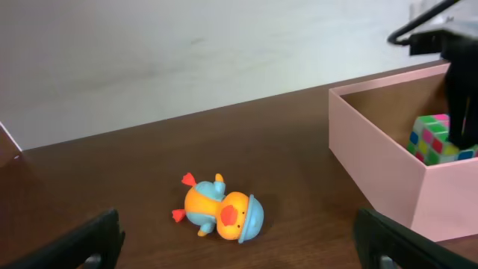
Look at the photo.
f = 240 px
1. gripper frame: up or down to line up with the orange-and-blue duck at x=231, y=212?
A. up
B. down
B
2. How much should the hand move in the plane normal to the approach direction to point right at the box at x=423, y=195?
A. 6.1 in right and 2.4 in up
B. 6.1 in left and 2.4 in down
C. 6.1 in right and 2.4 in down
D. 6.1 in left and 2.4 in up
C
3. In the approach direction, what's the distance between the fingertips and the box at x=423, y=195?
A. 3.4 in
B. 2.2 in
A
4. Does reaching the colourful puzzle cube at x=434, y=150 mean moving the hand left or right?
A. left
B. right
B
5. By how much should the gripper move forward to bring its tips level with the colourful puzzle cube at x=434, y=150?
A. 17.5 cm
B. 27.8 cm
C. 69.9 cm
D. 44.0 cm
A
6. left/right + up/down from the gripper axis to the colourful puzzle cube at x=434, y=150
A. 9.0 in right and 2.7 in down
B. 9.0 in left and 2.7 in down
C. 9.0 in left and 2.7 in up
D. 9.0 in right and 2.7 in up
A
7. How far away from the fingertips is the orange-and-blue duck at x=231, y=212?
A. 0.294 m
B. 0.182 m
B
